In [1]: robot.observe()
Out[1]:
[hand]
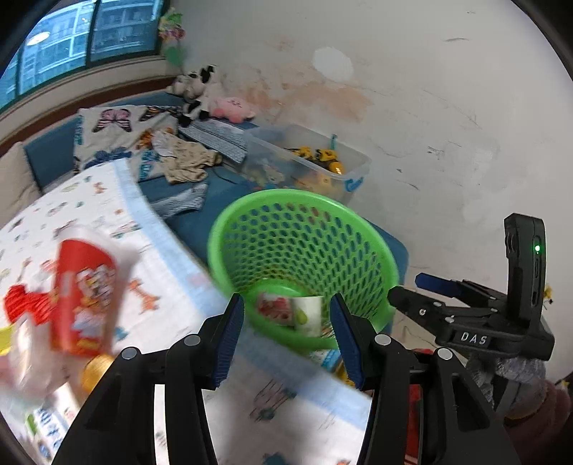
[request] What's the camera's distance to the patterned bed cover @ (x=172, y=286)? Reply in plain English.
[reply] Looks like 0.218 metres.
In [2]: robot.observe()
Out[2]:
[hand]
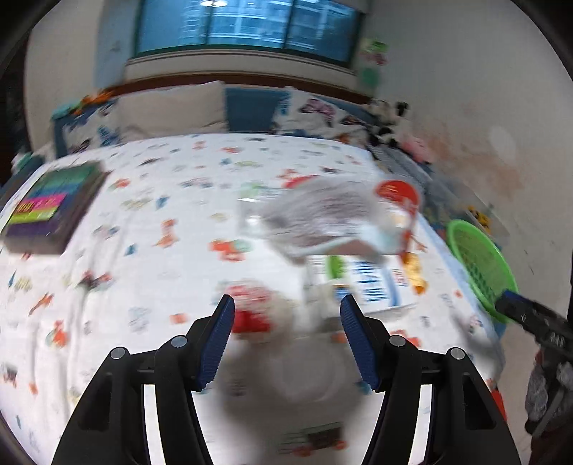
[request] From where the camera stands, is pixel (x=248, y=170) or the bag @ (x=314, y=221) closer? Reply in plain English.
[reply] The bag @ (x=314, y=221) is closer to the camera.
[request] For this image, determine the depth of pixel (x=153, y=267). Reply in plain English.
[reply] Around 0.210 metres.
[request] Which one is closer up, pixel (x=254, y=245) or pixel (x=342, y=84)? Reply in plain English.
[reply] Pixel (x=254, y=245) is closer to the camera.
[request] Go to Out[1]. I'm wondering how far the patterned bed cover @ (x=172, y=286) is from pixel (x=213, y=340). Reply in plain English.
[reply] Roughly 0.171 metres.
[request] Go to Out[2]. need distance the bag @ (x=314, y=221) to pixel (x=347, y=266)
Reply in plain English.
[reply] Best guess: 0.053 metres.
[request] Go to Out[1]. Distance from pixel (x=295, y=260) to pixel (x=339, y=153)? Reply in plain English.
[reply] About 0.579 metres.
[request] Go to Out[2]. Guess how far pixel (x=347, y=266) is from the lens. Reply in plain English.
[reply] The camera is 0.201 metres from pixel (x=347, y=266).
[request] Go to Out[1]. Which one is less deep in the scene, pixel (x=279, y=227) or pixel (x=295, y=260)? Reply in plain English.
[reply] Pixel (x=279, y=227), I think.
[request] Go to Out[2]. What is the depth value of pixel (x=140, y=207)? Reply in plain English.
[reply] Close to 0.272 metres.
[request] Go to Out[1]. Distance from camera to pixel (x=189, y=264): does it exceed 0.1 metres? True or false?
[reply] true
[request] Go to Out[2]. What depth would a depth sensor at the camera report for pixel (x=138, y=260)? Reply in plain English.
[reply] Pixel (x=138, y=260) sits about 0.212 metres away.
